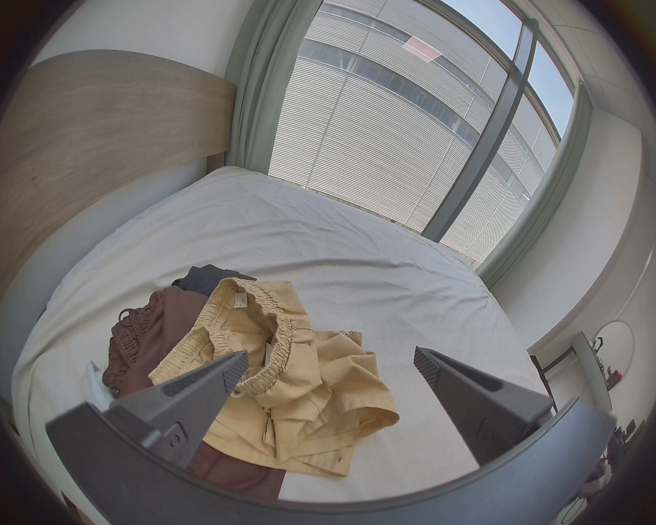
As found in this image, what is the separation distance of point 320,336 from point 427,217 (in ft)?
4.743

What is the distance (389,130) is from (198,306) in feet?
4.304

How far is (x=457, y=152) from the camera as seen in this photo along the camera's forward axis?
1.013 meters

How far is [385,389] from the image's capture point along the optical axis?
0.239 metres

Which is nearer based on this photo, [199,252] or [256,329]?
[256,329]

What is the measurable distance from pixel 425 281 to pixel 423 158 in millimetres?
923

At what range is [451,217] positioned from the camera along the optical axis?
47.27 inches

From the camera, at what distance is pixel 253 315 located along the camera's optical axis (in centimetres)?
28.6

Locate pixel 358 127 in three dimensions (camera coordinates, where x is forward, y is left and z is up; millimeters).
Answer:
(942, -192, 847)

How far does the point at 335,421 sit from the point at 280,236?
1.670ft

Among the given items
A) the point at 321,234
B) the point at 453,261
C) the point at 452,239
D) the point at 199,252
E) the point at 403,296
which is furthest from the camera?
the point at 452,239

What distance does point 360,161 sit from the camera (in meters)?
1.082

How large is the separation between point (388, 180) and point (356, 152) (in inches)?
12.12

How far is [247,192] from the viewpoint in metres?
0.724

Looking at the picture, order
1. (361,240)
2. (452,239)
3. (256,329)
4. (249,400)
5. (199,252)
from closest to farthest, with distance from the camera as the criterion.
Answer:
1. (249,400)
2. (256,329)
3. (199,252)
4. (361,240)
5. (452,239)

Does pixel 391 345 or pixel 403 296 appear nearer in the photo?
pixel 391 345

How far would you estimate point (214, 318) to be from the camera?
0.796 feet

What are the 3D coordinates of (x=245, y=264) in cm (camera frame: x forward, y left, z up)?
(41.5, 20.2, -0.4)

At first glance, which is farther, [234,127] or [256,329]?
[234,127]

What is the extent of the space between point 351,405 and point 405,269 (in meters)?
0.615

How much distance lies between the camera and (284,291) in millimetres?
288

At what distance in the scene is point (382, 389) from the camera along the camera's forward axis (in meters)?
0.238

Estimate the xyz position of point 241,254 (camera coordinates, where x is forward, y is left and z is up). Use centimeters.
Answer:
(43.4, 22.3, 2.1)
